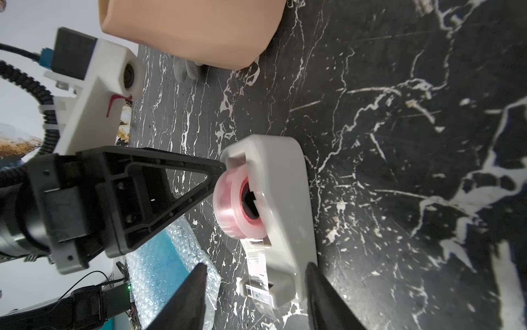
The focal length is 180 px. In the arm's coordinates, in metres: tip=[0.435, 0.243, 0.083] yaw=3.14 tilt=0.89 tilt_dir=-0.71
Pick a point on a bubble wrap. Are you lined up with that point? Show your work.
Bubble wrap: pixel (162, 263)
Going straight down, the gripper lands at: (303, 249)
Offset right in the picture: about -0.227 m
Offset up in the picture: about -0.068 m
Picture right, in the arm's axes = (cos(yaw), sin(yaw)) = (cos(3.14), sin(3.14)) = (-1.000, 0.002)
Picture up, in the arm's axes = (-sin(yaw), cos(yaw)) = (-0.002, -1.000)
Move = offset right * picture right + offset up * picture up = -0.227 * (-1.000, 0.002) + (-0.068) * (-0.002, -1.000) = (0.227, 0.068) m
Goal = tip + move = (0.435, 0.243) + (0.227, 0.068) = (0.662, 0.311) m
Length of the move = sqrt(0.227^2 + 0.068^2) = 0.237 m
Lined up (within 0.02 m)? 0.237 >= 0.02, so no
